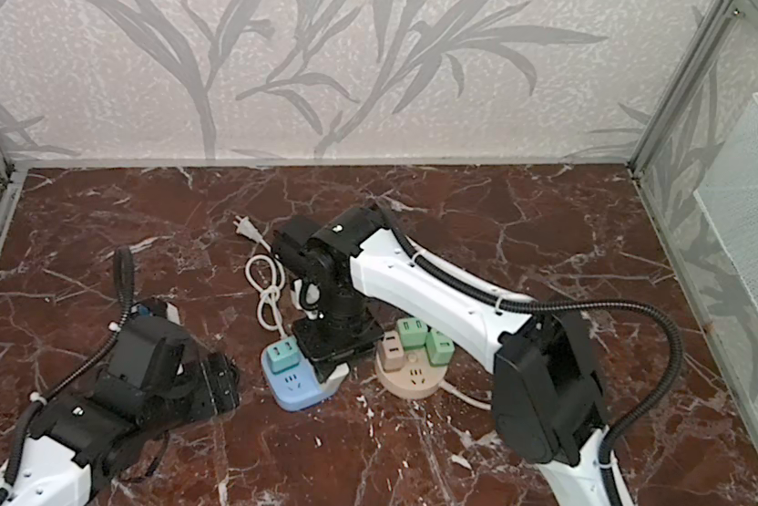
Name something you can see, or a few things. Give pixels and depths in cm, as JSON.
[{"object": "pink round power strip", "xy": [419, 376], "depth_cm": 93.9}]
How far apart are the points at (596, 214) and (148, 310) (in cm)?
81.3
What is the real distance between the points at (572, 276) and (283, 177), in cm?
51.8
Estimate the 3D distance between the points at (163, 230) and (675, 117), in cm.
90.4
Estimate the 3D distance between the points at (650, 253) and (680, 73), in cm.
30.2
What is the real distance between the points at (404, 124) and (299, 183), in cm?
22.3
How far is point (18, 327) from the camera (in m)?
1.023
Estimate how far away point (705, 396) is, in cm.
95.2
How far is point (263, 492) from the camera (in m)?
0.865
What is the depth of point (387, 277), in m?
0.652
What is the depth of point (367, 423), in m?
0.923
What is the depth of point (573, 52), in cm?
111.4
